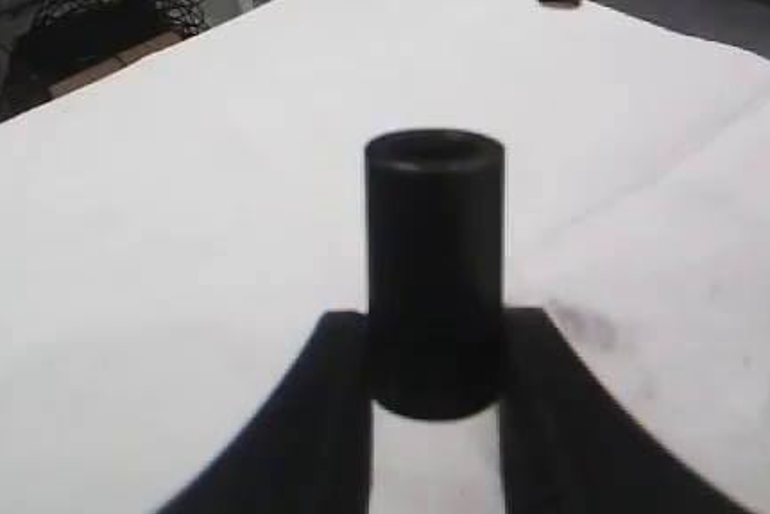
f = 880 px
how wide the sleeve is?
1.7 cm
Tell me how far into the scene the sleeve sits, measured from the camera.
10.8 cm
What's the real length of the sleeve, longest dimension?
3.7 cm
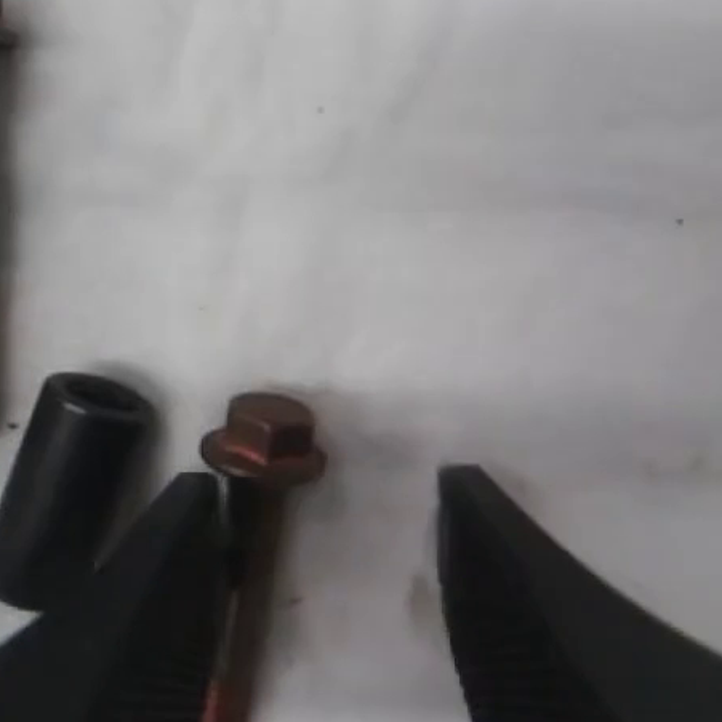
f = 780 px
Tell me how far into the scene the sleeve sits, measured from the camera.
12.1 cm
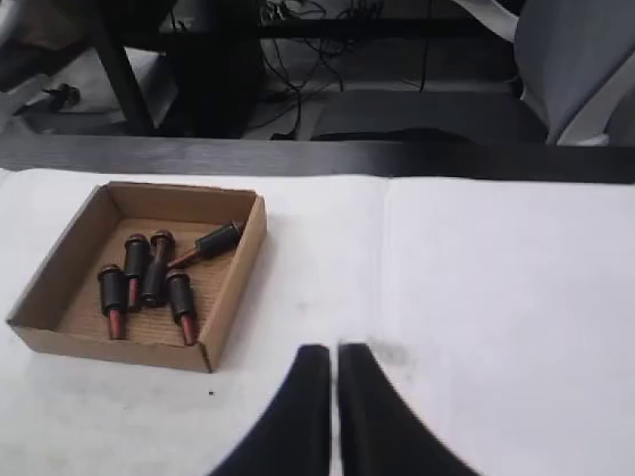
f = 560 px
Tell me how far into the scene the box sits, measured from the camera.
39.7 cm
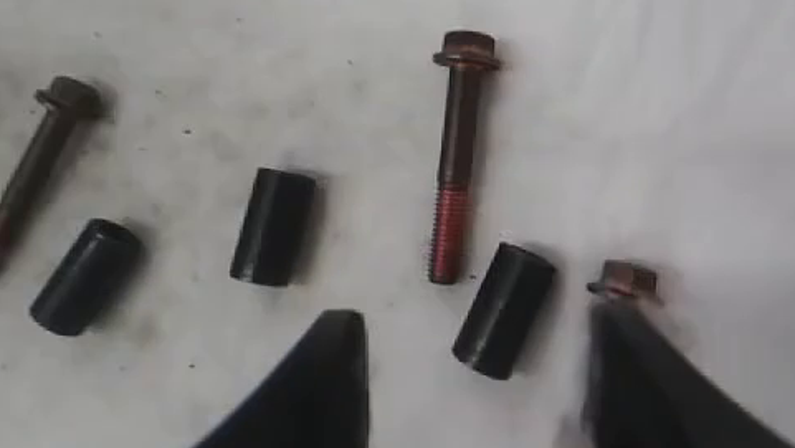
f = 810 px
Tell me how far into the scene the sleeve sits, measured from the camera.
21.7 cm
